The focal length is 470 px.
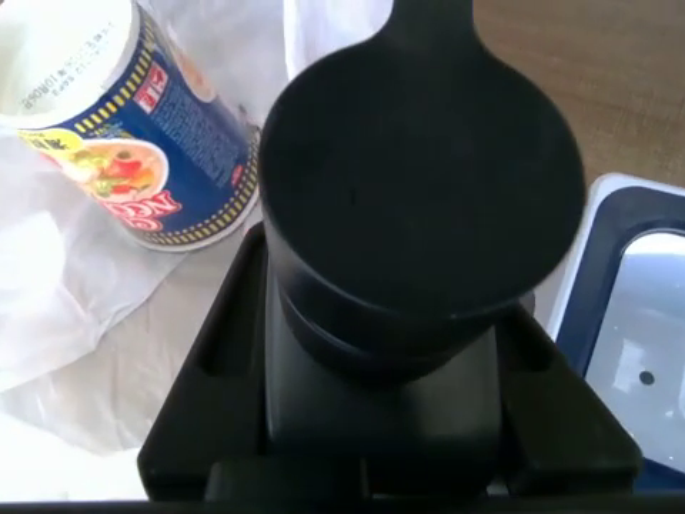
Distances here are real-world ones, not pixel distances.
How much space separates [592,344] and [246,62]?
220 millimetres

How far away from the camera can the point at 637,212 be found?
15.6 centimetres

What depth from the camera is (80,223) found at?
24.7cm

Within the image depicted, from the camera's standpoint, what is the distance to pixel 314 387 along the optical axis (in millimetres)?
69

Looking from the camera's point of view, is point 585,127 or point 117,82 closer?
point 117,82

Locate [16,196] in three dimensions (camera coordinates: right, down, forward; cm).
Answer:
(-16.1, -3.0, 21.9)

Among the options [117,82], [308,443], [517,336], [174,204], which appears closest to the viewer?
[308,443]

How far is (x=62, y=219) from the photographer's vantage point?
9.57 inches

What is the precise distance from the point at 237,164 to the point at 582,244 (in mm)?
147

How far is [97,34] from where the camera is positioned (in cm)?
15.8

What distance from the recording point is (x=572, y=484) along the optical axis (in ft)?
0.229

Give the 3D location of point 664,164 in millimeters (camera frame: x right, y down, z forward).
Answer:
(147, -42, 224)

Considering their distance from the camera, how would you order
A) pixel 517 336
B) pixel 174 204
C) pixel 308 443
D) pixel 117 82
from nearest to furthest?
pixel 308 443 → pixel 517 336 → pixel 117 82 → pixel 174 204

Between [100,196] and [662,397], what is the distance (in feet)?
0.711

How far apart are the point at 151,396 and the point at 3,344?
73mm

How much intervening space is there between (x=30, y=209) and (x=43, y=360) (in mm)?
78

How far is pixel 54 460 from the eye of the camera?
0.205m

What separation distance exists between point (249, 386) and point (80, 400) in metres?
0.185

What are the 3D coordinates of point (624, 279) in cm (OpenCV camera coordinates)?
(8.8, 0.7, 15.2)

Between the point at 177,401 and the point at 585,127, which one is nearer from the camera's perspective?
the point at 177,401

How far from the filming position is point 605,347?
148 mm

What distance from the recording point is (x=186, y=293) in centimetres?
24.0
